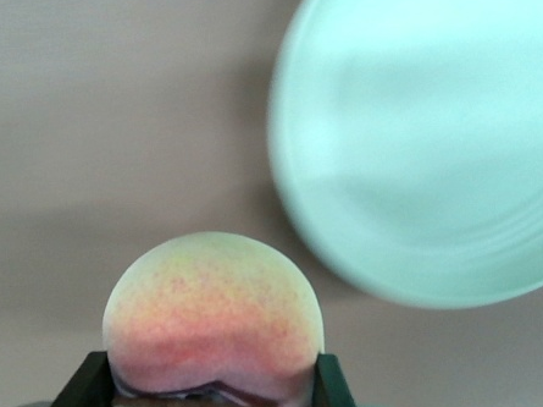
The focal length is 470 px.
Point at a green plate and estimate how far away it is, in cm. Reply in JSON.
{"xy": [452, 119], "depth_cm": 26.4}
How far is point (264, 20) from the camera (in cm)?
24.7
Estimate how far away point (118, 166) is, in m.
0.27
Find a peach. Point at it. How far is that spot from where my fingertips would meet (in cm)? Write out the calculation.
Where the fingertips would meet: at (216, 373), depth ≈ 16.4 cm
Peach: at (212, 309), depth ≈ 14.4 cm
Forward = object depth - fingertip depth = 14.4 - 16.4 = -2.0 cm
Right of the fingertips ≈ 0.0 cm
Down from the fingertips ≈ -2.7 cm
Total distance = √(forward² + right² + down²) = √((-2.0)² + 0.0² + (-2.7)²) = 3.4 cm
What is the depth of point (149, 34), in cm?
24.8
